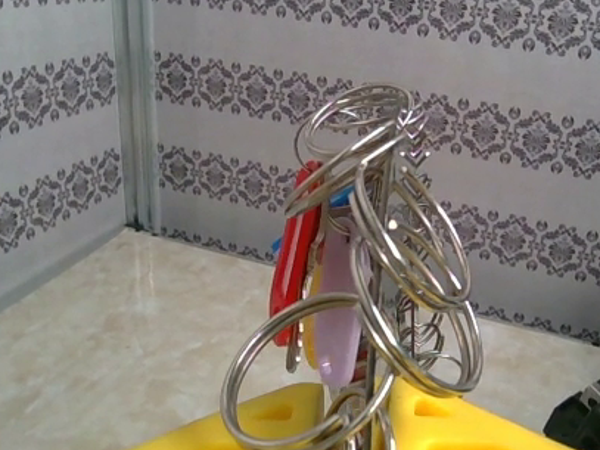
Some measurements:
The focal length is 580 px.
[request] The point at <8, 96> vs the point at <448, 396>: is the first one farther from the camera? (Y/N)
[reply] Y
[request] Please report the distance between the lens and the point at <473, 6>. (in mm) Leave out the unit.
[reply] 623
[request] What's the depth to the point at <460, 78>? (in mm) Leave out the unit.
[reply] 660
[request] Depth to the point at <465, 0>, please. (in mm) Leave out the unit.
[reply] 624
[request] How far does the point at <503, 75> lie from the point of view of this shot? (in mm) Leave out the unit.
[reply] 640
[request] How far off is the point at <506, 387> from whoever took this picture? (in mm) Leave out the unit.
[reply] 576
